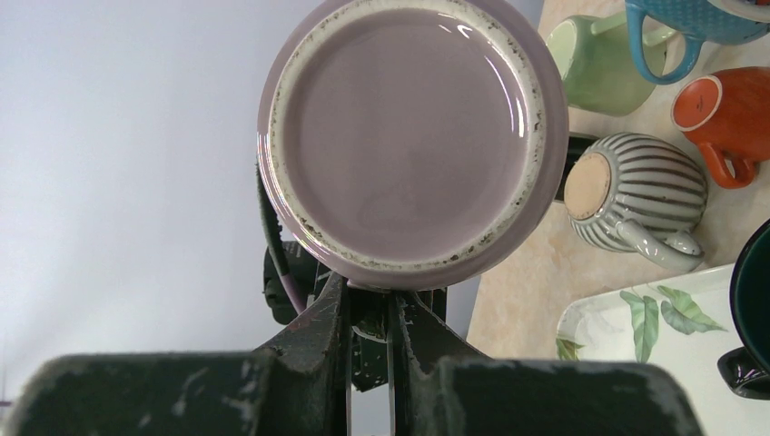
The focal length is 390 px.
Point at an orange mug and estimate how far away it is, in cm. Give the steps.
Position in the image: (720, 108)
Edges: (720, 71), (720, 185)
Apparent size = 185 - 71 = 114 px
Physical size ≈ 7.7 cm
Distance = focal length * physical size / apparent size = 390 * 7.7 / 114 = 26.3 cm
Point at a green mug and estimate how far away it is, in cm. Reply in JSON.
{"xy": [607, 90], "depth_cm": 37.8}
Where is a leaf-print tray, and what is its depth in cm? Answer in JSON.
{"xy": [658, 322], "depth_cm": 32.6}
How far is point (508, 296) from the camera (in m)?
0.60
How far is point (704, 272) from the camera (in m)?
0.28
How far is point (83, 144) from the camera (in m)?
0.66
